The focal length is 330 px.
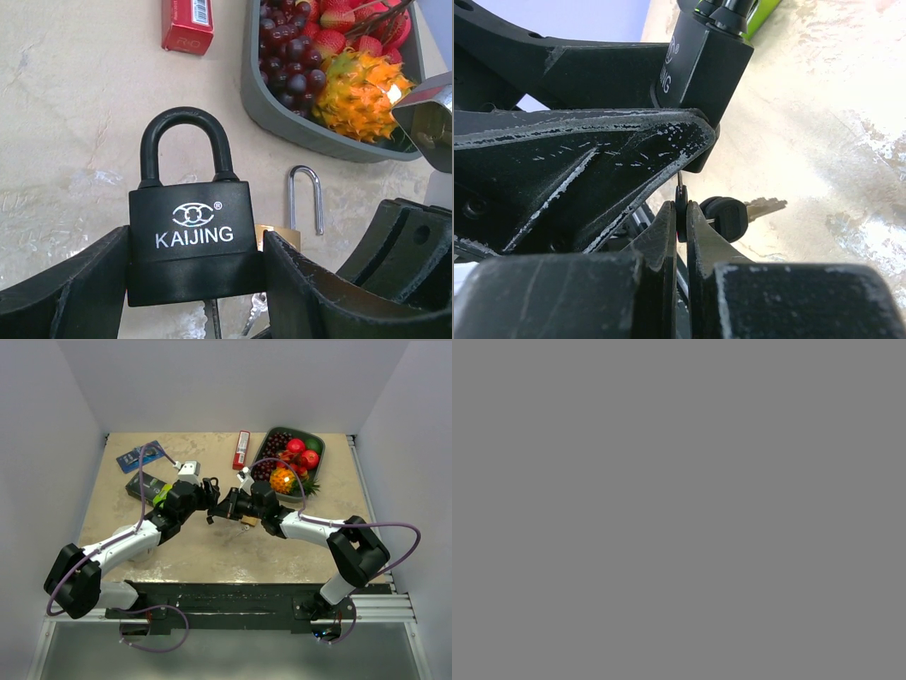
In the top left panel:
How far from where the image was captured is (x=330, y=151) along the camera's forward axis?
1.297ft

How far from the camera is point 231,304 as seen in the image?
309mm

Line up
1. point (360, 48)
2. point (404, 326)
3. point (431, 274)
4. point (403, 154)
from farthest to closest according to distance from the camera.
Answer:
point (360, 48) → point (403, 154) → point (431, 274) → point (404, 326)

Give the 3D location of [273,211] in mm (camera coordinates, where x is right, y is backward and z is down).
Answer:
(51, -363, 45)

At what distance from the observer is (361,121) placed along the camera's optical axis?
0.359 m

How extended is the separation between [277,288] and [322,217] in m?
0.278

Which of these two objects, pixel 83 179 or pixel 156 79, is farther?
pixel 156 79

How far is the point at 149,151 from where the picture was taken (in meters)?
0.153

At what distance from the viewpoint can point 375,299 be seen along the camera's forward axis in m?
0.080

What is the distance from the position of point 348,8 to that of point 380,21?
4.1cm

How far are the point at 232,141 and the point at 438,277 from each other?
270mm

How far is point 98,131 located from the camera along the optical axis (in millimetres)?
314

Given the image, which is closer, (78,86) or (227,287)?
(227,287)

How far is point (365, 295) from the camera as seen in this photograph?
84 mm

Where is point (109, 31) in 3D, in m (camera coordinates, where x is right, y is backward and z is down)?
(-0.124, -0.356, -0.146)

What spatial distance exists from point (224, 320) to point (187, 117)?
218 mm

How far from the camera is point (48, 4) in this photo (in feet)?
1.111

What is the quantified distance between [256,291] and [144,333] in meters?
0.183

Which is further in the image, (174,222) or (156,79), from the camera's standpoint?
(156,79)

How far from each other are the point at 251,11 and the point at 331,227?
0.259 metres

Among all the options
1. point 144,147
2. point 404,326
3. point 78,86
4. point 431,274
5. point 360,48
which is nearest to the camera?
point 404,326

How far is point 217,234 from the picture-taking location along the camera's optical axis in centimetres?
13.5

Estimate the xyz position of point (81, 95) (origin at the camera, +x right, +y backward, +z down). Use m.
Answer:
(-0.139, -0.319, -0.071)
